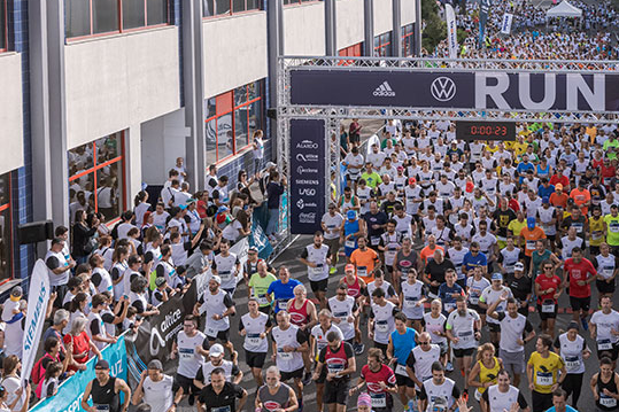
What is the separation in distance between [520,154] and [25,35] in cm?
1447

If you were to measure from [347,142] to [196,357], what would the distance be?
24.9 m

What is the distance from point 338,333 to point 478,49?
5338 centimetres

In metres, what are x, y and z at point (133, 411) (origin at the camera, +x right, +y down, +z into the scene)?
(-2.32, 2.72, 15.69)

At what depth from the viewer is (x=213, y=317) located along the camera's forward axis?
16562 millimetres

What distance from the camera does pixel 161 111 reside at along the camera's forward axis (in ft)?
90.0

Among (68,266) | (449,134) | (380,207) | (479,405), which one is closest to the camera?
(479,405)

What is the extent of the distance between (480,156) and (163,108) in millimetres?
8200

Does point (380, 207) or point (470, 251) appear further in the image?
point (380, 207)

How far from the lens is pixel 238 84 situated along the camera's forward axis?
3358cm

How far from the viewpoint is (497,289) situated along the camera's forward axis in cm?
1595

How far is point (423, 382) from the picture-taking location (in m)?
13.5

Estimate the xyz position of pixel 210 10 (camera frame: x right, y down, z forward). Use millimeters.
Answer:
(-2575, -5122, 31550)

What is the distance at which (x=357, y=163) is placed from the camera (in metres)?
31.1

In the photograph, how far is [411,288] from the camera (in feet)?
55.4

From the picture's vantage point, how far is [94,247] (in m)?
22.1

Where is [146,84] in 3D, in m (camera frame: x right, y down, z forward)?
(-3.57, -2.67, 26.49)

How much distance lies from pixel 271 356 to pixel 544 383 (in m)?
5.57

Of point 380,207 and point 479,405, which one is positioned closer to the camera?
point 479,405

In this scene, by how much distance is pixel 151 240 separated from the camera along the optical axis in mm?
19545

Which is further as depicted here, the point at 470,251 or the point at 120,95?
the point at 120,95

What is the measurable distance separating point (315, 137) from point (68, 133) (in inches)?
271

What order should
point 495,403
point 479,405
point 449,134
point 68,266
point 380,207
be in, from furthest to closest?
point 449,134 > point 380,207 > point 68,266 > point 479,405 > point 495,403
